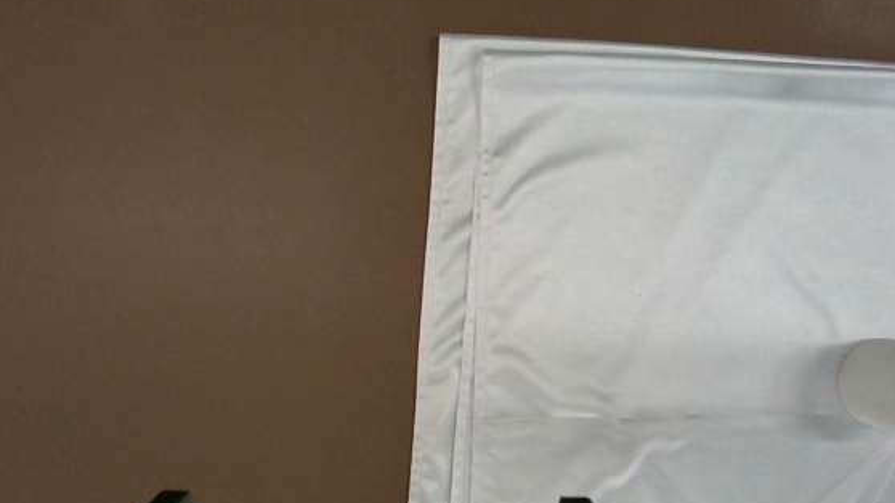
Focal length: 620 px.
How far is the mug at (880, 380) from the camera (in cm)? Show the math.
Real size ≈ 8.4 cm
Edges: (880, 340), (880, 426)
Size in pixels = 426 − 340 = 86 px
Depth = focal length × real size ÷ size in pixels = 620 × 8.4 ÷ 86 = 60.6 cm
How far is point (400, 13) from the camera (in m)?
0.599
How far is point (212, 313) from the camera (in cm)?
60.2
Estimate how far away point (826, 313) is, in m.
0.616
